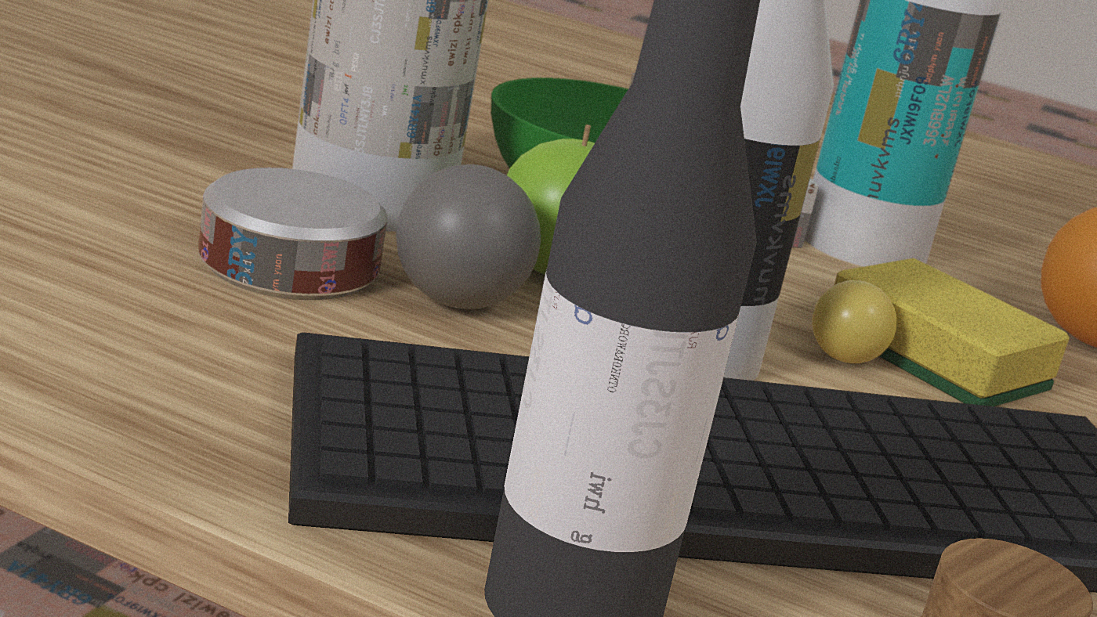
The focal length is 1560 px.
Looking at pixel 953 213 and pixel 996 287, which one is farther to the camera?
pixel 953 213

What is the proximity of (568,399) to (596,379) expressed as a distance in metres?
0.012

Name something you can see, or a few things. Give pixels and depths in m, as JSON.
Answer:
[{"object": "can", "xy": [291, 233], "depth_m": 0.687}, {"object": "ball", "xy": [854, 322], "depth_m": 0.728}]

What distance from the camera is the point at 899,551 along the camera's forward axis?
568 mm

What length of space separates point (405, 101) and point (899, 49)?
0.890 ft

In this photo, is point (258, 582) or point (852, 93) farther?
point (852, 93)

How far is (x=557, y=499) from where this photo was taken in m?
0.474

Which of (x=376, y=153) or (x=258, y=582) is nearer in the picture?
(x=258, y=582)

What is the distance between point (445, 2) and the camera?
76.0 centimetres

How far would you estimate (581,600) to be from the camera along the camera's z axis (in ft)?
1.588

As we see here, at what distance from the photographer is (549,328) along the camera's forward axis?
18.33 inches

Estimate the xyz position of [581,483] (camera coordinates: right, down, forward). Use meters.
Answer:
(0.010, 0.053, 0.469)

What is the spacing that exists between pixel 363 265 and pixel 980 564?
31.4 centimetres

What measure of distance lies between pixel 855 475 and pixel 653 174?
0.221 m

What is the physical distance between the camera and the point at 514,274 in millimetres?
703

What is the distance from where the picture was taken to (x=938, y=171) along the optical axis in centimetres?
87.0

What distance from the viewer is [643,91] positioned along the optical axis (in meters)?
0.442

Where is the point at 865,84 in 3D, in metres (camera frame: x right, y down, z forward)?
(0.174, -0.124, 0.858)
